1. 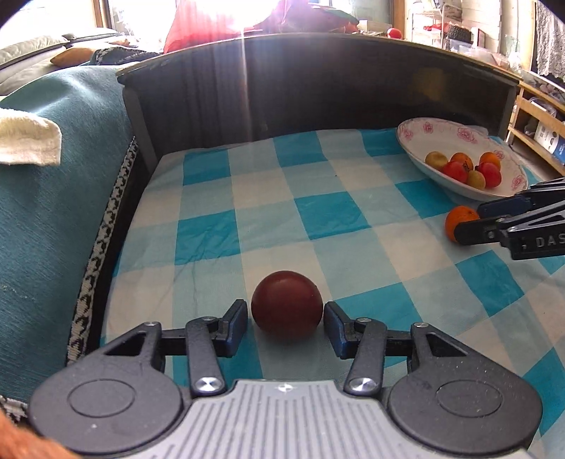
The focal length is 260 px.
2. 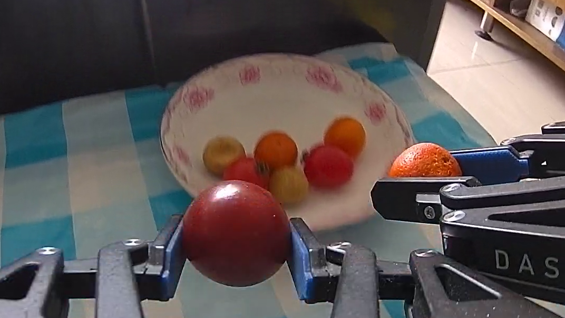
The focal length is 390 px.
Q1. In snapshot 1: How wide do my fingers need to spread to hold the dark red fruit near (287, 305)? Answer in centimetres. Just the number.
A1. 3.7

